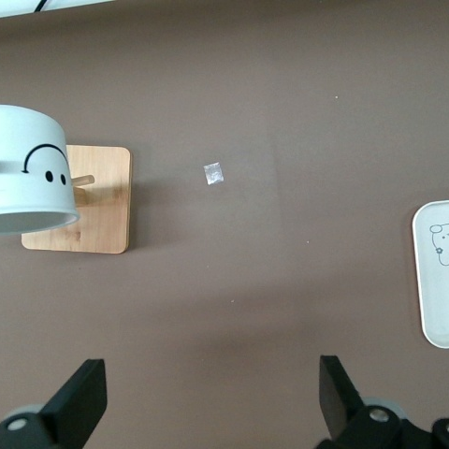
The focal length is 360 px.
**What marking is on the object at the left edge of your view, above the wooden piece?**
A simple smiley face

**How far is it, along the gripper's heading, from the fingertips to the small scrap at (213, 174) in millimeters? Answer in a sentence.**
Along the tool axis, the small scrap at (213, 174) sits beyond the tool tip by 392 mm.

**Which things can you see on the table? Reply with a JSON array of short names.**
["white cup", "wooden stand", "small silvery scrap", "white tray"]

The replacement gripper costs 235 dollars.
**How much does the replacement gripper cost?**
235 dollars

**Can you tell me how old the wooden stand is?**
I can't tell its age from what I see.

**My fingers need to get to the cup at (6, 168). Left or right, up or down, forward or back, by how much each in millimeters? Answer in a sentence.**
To land the fingertips on the cup at (6, 168), translate the gripper 161 mm left, 97 mm up and 109 mm forward.

